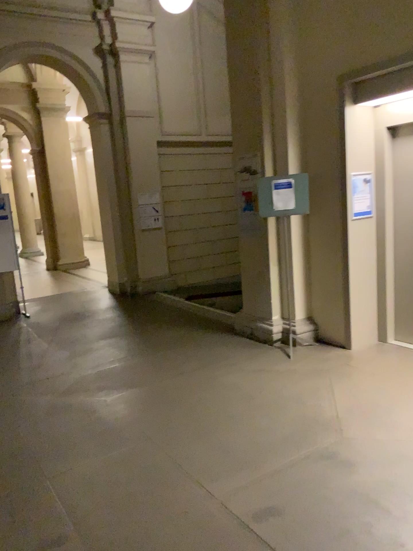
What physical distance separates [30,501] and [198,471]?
0.98m

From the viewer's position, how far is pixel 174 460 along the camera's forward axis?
2.93 m

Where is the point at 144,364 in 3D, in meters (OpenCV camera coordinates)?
(-0.63, 0.97, 4.71)

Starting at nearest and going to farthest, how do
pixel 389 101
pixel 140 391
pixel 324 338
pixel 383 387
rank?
pixel 383 387
pixel 140 391
pixel 389 101
pixel 324 338

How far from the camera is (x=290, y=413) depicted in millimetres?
3414

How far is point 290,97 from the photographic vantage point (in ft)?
15.5

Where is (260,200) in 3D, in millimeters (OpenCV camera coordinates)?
(585, -740, 4879)

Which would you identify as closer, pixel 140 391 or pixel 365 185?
pixel 140 391

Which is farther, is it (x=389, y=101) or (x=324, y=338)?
(x=324, y=338)

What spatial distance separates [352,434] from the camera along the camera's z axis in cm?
305

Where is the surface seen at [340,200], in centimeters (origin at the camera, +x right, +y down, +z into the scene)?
(133, -69, 452)

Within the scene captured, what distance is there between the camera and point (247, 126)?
4.98m

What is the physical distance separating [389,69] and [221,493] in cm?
361

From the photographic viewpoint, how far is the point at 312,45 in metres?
4.50

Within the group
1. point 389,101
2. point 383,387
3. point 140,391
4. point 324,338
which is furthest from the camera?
point 324,338

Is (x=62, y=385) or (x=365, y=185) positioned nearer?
(x=62, y=385)

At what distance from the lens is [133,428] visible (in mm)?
3381

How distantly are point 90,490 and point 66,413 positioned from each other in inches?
43.9

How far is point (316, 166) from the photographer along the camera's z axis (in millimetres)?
4738

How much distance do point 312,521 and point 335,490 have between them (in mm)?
280

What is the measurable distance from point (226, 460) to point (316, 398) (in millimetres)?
1075

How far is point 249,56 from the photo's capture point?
4734mm

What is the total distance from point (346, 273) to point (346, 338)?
2.22 ft
